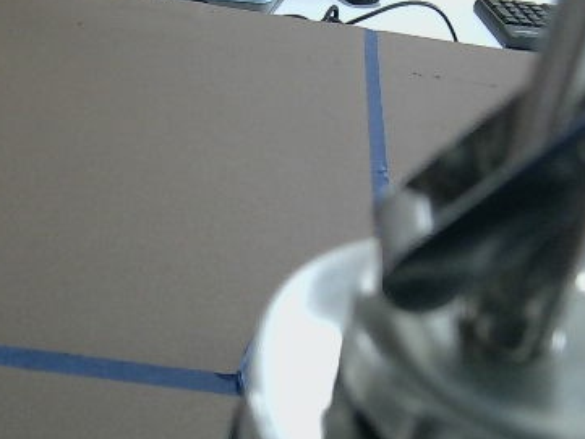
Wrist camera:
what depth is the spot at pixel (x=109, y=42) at approx. 52.5 centimetres
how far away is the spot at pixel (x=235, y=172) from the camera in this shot approx. 41.1 centimetres
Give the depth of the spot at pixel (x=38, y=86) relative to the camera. approx. 45.9 centimetres
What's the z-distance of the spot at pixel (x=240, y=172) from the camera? approx. 41.2 centimetres
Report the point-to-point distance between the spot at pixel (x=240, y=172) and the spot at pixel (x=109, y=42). approx. 17.9 centimetres
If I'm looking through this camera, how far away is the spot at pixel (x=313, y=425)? approx. 7.9 centimetres
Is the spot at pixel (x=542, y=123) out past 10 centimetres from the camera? no
